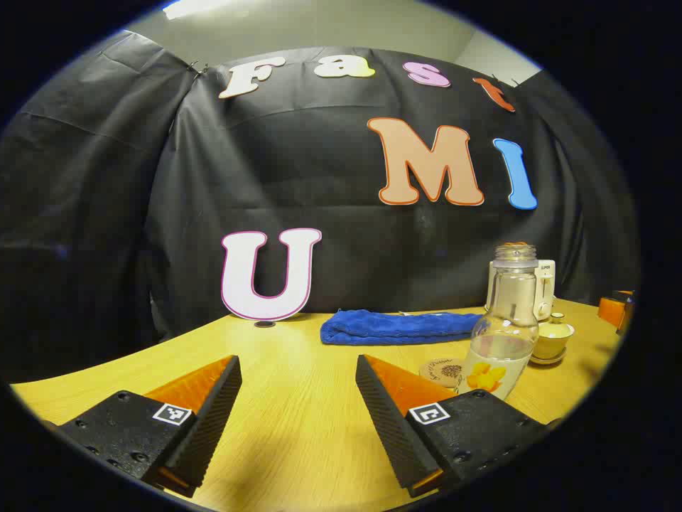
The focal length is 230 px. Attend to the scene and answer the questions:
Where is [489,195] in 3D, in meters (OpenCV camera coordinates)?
(0.528, -0.236, 0.648)

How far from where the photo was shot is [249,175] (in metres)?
0.668

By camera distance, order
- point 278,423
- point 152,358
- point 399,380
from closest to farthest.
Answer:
point 399,380
point 278,423
point 152,358

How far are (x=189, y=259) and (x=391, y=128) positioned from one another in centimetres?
82.1

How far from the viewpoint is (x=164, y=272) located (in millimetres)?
603

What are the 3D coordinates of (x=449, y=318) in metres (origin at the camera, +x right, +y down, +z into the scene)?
(0.247, 0.154, 0.452)

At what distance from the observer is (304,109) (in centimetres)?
63.8

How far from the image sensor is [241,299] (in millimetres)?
579

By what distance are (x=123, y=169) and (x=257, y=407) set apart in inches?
33.95

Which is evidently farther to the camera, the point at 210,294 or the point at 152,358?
the point at 210,294

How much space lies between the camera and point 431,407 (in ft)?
0.219

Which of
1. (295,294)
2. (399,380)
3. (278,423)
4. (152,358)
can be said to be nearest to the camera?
(399,380)

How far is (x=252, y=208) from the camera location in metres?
0.668

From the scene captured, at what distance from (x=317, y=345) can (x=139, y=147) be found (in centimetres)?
94.3

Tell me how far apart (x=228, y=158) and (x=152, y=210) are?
355 mm

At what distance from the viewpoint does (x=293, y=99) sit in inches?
25.18

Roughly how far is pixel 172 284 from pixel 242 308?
0.300 metres

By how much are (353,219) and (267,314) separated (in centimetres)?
38.9

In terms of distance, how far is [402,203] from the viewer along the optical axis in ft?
2.076

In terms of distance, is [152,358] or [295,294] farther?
[295,294]

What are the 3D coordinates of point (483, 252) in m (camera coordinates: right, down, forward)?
(0.481, -0.014, 0.657)

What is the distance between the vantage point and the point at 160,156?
0.611 m

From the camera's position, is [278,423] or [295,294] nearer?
[278,423]
